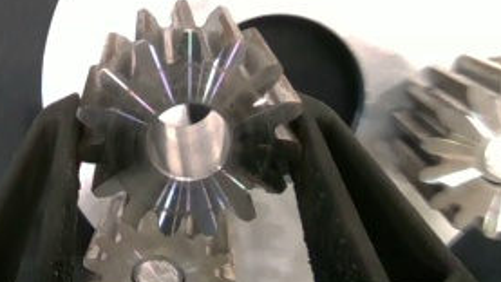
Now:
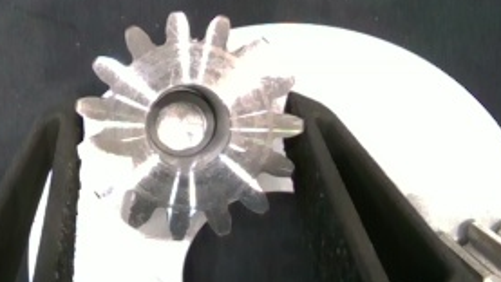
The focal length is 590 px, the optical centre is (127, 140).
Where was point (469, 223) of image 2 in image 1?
[462, 57]
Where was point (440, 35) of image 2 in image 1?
out of view
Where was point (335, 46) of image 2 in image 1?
out of view
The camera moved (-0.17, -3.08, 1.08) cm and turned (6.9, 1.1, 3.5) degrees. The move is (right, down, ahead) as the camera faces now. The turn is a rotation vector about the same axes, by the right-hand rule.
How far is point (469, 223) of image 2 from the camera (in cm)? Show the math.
In image 1: (462, 57)
Lens distortion: small
Without the rotation = (462, 57) rotated by (-6.9, -1.1, -3.5) degrees = (440, 110)
Disparity in y = 110 - 223 = -113 px
Pixels from centre = 110 - 140 = -30 px
Depth = (focal length × move down - pixels from centre × move ahead) / disparity = (590 × (-3.08) - (-30) × 1.08) / (-113) = (-1817.2 - (-32.4)) / (-113) = -1784.8 / (-113) = 15.8 cm
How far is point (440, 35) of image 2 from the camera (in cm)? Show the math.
In image 1: out of view, so can't triangulate
Depth ≈ 15.1 cm
